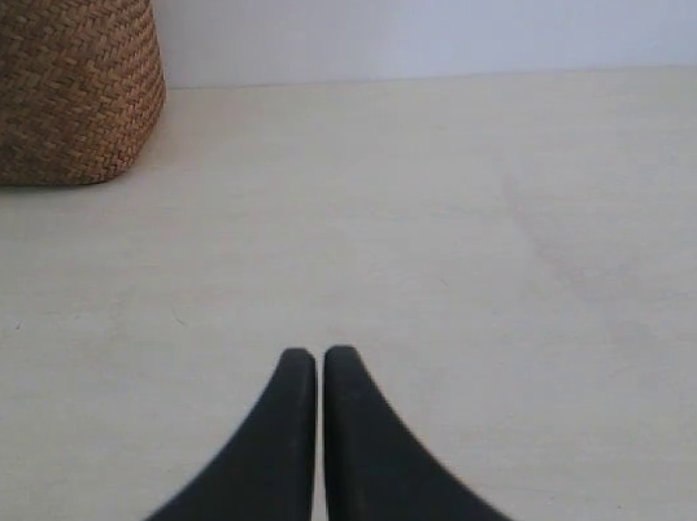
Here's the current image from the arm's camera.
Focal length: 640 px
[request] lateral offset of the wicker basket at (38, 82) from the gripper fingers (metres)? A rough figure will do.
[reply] 0.20 left
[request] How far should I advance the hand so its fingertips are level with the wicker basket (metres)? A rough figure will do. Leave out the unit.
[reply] 0.37
